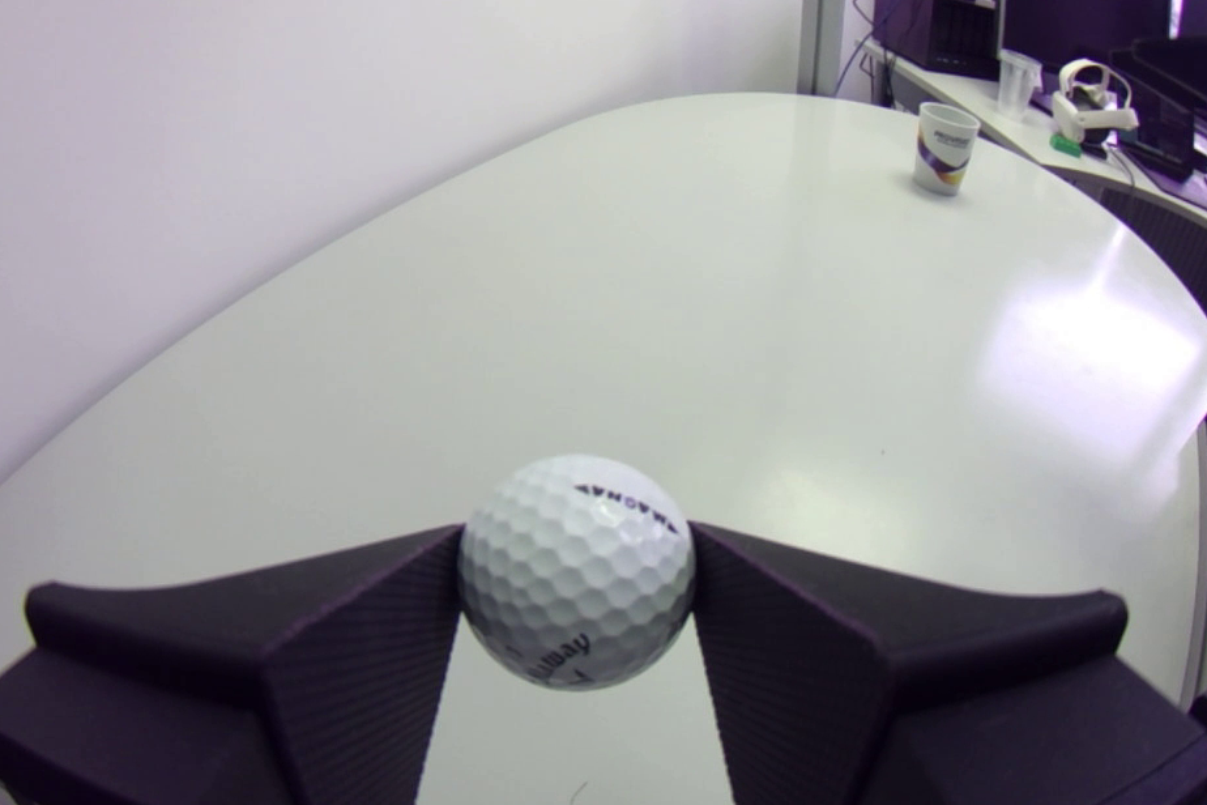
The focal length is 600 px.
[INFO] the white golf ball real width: 0.05 metres.
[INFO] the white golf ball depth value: 0.11 metres.
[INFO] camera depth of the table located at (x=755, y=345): 0.44 metres.
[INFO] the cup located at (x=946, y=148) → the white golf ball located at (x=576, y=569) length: 0.71 metres.
